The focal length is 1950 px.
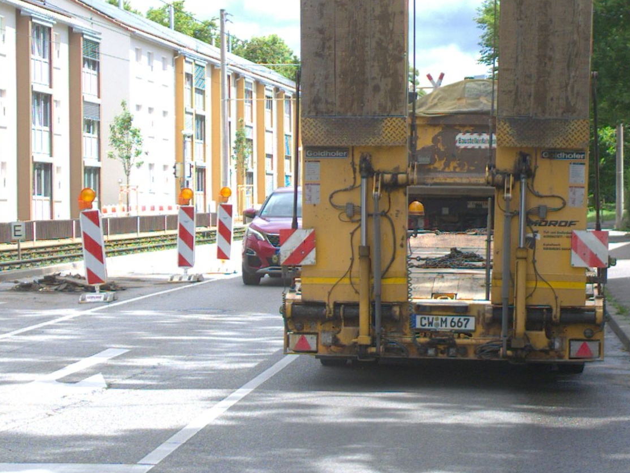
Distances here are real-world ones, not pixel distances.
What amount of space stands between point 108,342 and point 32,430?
7.20 m

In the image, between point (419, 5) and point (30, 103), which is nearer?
point (419, 5)

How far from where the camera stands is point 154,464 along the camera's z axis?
1120 centimetres

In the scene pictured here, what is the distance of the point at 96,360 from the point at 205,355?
121 centimetres

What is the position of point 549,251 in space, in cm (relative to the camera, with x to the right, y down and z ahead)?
(176, 11, 1474)

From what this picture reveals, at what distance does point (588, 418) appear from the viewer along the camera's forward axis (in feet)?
46.3

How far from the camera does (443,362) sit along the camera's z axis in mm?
15079

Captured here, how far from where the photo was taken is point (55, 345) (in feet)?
63.5

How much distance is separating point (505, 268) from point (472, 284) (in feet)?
8.66

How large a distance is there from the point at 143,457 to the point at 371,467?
1.38 m

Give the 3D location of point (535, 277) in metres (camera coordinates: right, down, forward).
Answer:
(1.66, 0.31, 14.76)

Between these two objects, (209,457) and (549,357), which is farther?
(549,357)

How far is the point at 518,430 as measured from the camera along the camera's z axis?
13.1 meters

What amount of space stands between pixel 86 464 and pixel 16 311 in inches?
537

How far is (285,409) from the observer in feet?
46.3

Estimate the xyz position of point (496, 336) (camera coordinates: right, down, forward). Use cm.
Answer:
(140, 77, 1504)

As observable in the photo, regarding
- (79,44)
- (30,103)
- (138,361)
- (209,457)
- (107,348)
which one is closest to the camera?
(209,457)

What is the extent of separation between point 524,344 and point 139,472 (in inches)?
186

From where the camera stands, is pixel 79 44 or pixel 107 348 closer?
pixel 107 348

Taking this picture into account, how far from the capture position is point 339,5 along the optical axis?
14.7 meters

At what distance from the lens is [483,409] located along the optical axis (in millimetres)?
14342

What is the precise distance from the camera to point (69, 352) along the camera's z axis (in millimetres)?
18621

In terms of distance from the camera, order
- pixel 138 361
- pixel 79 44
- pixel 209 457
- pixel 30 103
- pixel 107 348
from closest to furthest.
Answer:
1. pixel 209 457
2. pixel 138 361
3. pixel 107 348
4. pixel 30 103
5. pixel 79 44
